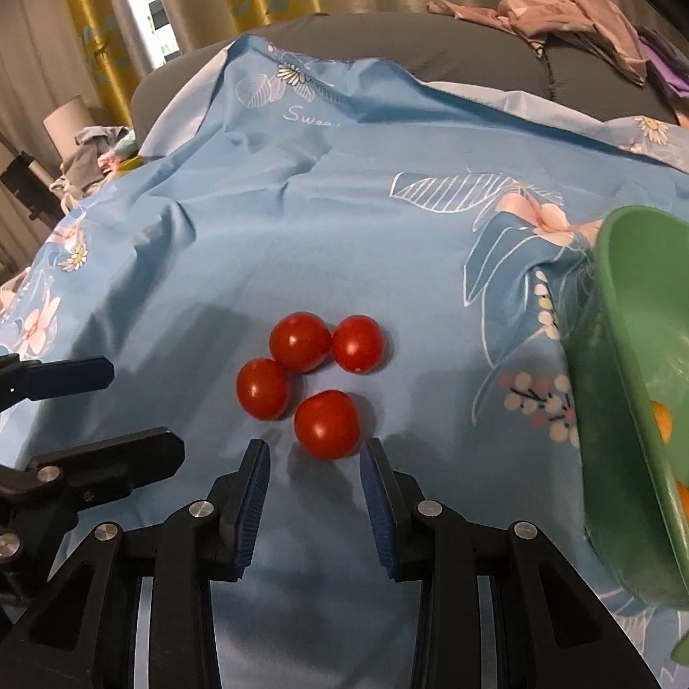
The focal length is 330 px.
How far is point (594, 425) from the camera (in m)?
0.082
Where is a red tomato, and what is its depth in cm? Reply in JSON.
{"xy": [328, 431], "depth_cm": 12.8}
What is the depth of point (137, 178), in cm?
39.3
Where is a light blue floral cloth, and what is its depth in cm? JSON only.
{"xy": [334, 190], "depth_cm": 22.3}
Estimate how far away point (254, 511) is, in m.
0.087
